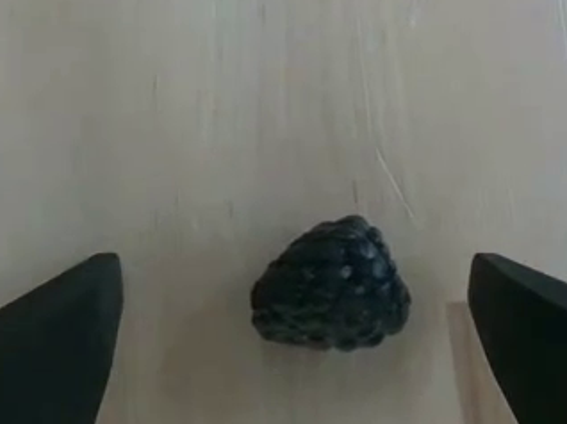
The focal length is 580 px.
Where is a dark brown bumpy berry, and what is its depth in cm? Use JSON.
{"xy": [334, 284], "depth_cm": 9.7}
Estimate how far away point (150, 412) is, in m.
0.110
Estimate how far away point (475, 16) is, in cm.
12.8
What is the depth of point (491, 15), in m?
0.128
